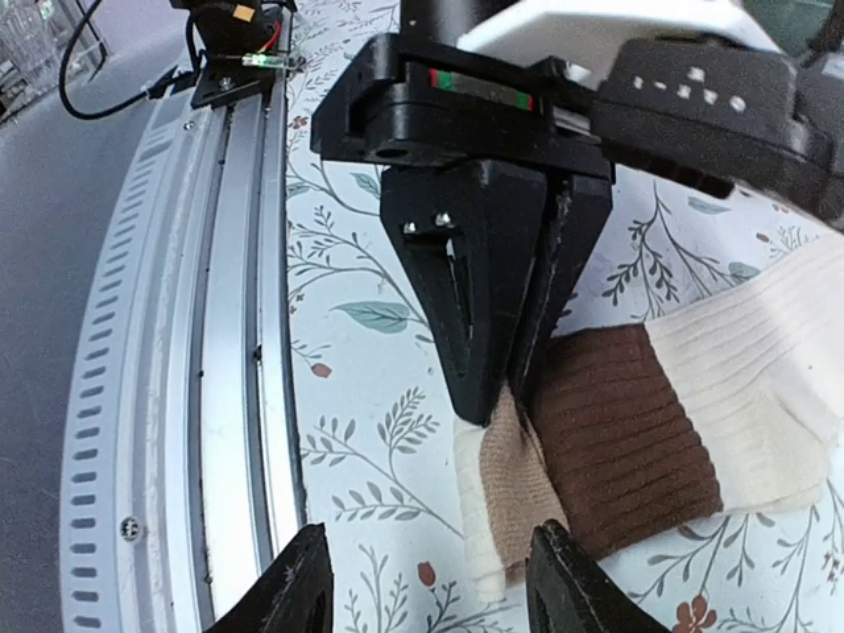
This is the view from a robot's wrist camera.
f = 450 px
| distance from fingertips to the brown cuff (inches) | 3 |
